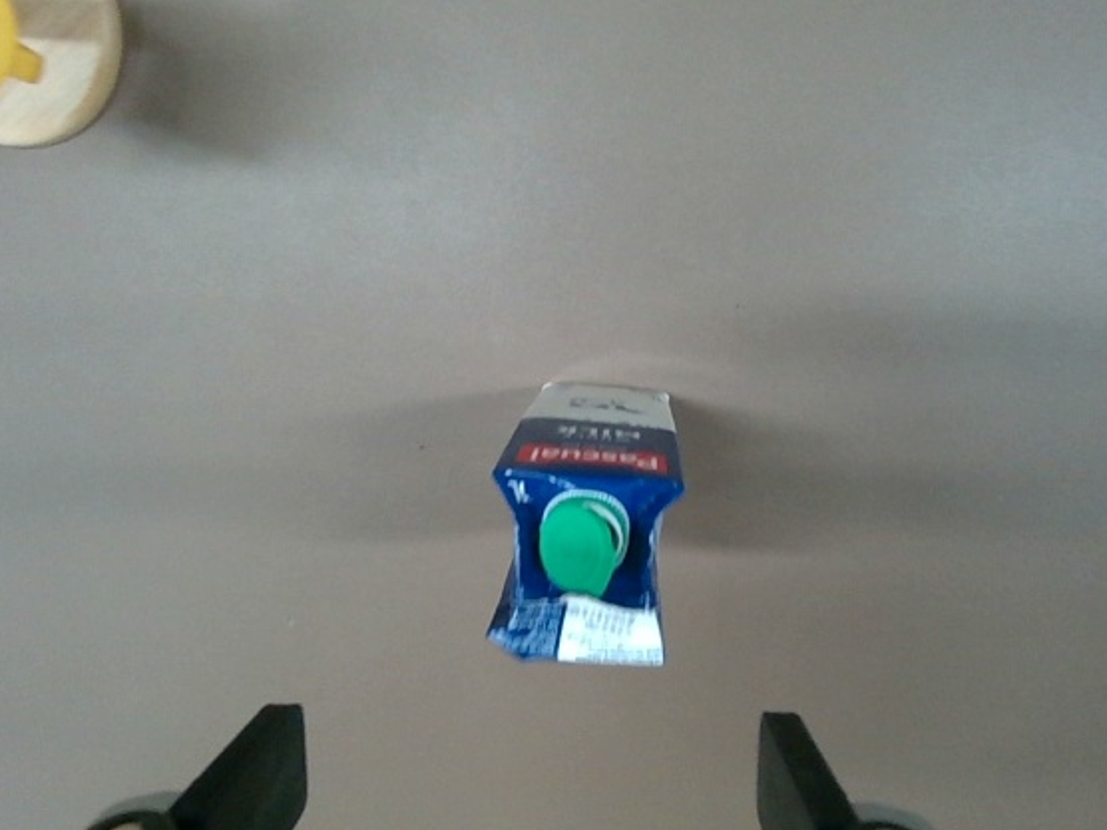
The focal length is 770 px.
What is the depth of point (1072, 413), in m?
0.45
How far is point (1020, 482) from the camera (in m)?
0.46
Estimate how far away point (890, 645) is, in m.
0.49
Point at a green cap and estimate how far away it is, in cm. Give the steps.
Pixel: (586, 522)
Edge pixels: (575, 591), (590, 492)
Size in the image = sqrt((590 - 575)**2 + (591 - 492)**2) = 100 px
Real size ~ 3.4 cm
Distance from the camera = focal length * real size / size in the image = 770 * 3.4 / 100 = 26.2 cm
